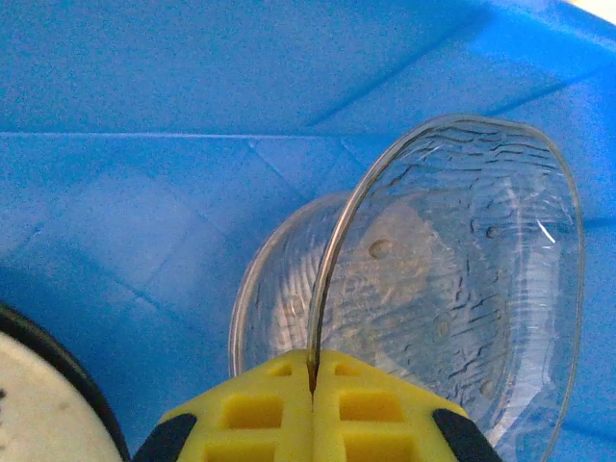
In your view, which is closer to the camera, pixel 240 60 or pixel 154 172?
pixel 240 60

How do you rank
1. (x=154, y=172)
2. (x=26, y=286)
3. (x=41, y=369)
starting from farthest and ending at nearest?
(x=154, y=172)
(x=26, y=286)
(x=41, y=369)

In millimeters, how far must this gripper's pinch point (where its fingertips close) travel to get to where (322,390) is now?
24

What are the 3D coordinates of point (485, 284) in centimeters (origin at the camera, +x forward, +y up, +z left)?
(16.2, -2.3, -7.6)

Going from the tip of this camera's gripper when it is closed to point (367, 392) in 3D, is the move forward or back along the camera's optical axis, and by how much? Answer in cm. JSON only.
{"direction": "back", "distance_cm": 2.3}

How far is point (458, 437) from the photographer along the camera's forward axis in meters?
0.06

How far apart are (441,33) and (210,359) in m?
0.13

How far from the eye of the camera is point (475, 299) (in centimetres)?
16.0

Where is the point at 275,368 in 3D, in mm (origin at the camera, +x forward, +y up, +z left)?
(81, -29, 7)

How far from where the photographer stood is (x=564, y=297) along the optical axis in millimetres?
170

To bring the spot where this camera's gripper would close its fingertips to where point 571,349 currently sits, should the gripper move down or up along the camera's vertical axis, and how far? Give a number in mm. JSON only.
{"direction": "down", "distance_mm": 19}

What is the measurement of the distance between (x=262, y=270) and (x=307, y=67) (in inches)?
2.69

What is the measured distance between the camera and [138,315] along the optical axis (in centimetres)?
12.4

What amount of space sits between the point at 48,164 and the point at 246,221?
6.7cm

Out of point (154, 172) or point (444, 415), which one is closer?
point (444, 415)

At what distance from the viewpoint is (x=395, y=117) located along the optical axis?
0.16m

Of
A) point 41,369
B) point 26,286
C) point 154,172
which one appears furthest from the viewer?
point 154,172

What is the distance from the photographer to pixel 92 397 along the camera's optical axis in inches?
3.65

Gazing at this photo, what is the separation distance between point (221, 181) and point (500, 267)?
125 millimetres

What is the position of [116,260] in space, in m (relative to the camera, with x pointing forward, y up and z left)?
(0.122, -0.010, 0.062)

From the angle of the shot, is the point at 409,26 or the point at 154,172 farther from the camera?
the point at 154,172

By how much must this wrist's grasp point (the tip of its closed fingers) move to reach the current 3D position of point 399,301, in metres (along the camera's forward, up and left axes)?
(0.048, 0.008, -0.033)

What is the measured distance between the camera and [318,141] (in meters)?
0.17

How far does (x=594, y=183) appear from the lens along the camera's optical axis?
0.16 metres

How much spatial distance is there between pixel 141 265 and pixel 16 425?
5.3cm

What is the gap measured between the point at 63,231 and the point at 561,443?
0.23m

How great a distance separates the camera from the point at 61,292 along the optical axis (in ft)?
0.37
